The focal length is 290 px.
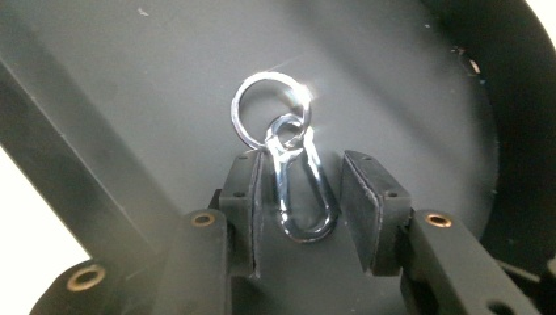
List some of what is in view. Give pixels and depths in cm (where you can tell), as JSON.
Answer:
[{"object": "silver snap clip", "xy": [300, 190], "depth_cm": 11.4}, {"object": "round key ring", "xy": [269, 109]}]

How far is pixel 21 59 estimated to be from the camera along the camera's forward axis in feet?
0.376

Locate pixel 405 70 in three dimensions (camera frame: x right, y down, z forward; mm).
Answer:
(53, -36, 118)

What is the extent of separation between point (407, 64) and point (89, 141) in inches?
5.22

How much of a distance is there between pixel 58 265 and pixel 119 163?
4.5 centimetres

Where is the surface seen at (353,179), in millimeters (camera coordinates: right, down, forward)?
(22, 6, 83)

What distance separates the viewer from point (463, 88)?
11.8 centimetres

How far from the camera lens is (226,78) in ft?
0.381

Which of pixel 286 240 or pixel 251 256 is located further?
pixel 286 240

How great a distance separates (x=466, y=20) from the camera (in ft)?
0.362

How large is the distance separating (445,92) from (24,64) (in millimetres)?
172

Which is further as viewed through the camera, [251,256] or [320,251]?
[320,251]

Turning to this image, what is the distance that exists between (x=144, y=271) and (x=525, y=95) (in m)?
0.134

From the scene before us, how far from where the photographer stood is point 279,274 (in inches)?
4.36

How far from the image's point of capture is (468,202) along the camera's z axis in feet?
0.375

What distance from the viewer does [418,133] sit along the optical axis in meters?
0.116

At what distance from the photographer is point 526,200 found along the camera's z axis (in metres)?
0.101
